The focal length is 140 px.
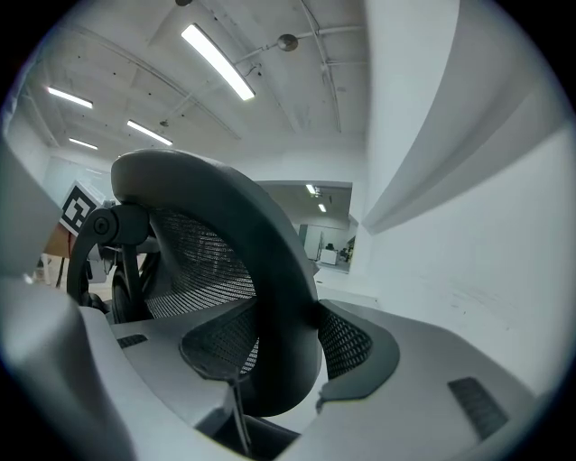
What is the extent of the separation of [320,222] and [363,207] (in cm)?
352.3

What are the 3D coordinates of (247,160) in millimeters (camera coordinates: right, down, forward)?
(-897, -1574, 2798)

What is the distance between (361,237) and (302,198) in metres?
3.810

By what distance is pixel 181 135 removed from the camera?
3.023 m

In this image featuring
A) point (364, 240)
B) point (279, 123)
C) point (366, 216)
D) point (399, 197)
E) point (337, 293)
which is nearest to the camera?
point (399, 197)

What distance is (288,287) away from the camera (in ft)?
0.287

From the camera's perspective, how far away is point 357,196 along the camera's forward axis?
5.918 ft

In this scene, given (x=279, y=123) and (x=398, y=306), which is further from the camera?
(x=279, y=123)

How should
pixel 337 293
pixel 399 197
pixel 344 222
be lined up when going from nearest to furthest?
pixel 399 197
pixel 337 293
pixel 344 222

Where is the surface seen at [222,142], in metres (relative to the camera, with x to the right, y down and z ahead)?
(-1.872, -2.512, 3.321)

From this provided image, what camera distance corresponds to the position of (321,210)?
523.2cm

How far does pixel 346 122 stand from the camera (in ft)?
5.723

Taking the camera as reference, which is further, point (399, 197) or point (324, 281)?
point (324, 281)

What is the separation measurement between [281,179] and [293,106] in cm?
128.8

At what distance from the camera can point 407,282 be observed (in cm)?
49.3

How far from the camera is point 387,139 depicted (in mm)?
592

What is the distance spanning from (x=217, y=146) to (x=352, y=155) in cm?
368.0

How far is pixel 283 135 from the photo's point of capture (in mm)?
2505

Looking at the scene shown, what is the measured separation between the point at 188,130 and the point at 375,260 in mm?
5076

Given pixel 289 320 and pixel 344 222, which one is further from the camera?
pixel 344 222

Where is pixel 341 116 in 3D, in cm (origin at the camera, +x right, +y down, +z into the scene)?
(81.4, -175.2, 166.2)

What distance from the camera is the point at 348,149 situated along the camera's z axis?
6.344 ft

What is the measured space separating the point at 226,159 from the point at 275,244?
389.9 centimetres
